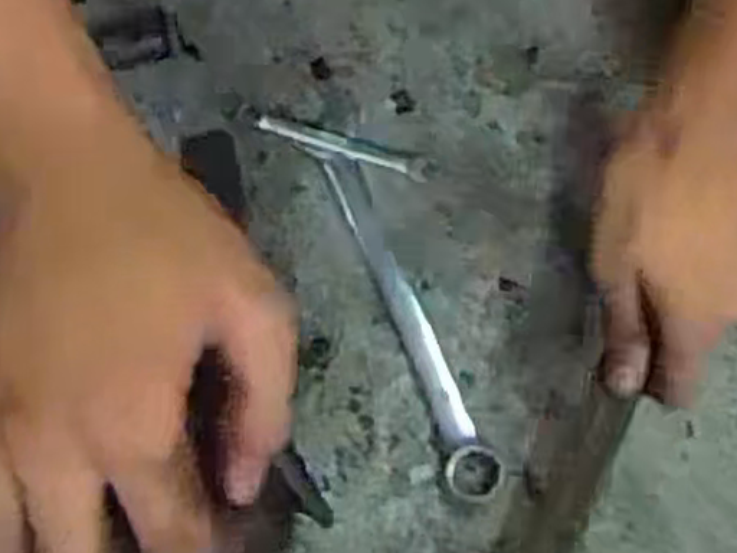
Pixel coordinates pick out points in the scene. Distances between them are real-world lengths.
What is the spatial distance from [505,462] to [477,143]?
6.55 inches

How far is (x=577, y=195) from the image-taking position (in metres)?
0.560

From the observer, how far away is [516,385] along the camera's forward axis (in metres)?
0.540

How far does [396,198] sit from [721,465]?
21.2 cm

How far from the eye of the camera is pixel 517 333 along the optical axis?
54.6 centimetres

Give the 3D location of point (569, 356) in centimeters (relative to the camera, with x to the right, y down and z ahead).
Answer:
(10.2, 4.0, 54.3)

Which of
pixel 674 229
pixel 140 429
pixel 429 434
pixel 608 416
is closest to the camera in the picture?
pixel 140 429

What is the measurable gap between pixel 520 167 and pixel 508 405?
0.125 m

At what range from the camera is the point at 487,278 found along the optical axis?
0.551 m

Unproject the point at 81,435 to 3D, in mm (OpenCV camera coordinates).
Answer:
(-76, 42, 289)

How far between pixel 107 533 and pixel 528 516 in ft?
0.898

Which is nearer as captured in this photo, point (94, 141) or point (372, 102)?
point (94, 141)

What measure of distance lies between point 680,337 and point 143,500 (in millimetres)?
249

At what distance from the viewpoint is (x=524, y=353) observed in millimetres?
545

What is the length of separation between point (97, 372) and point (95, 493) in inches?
1.34

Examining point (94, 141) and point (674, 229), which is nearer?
point (94, 141)

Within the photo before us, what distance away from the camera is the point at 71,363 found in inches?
11.50

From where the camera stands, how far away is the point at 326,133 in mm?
564

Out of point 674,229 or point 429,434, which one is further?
point 429,434

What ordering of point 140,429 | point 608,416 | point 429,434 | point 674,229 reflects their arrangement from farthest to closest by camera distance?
point 429,434, point 608,416, point 674,229, point 140,429

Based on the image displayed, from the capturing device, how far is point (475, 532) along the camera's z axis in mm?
524

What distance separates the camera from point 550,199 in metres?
0.561

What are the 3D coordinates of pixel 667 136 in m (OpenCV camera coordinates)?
(0.119, -0.056, 0.422)
